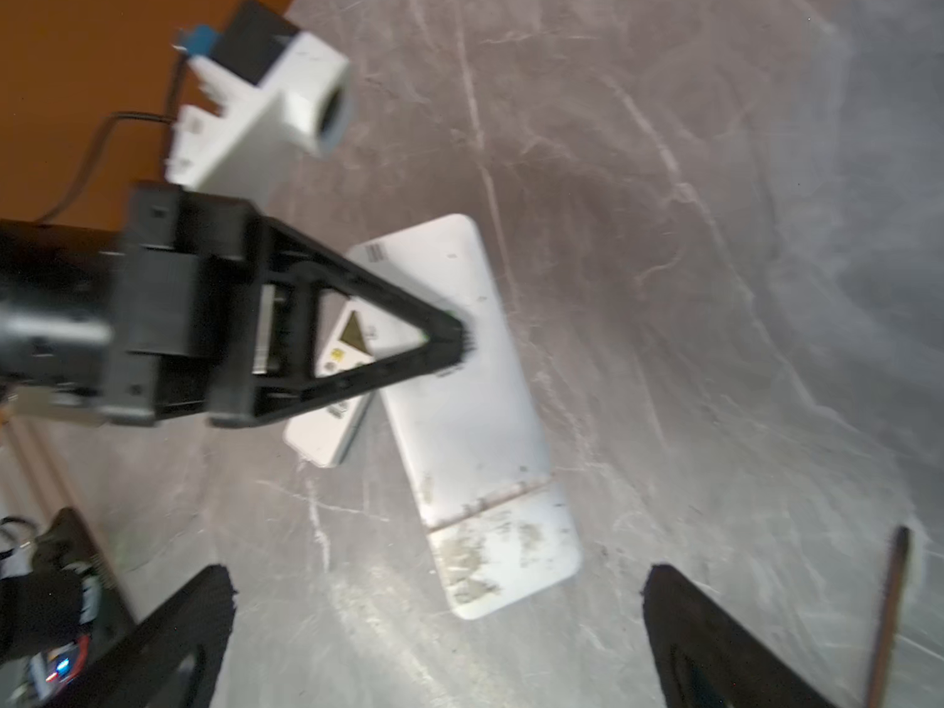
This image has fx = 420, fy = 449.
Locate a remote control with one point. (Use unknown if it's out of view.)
(468,397)
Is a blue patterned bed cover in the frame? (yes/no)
no
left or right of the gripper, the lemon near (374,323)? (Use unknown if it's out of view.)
unknown
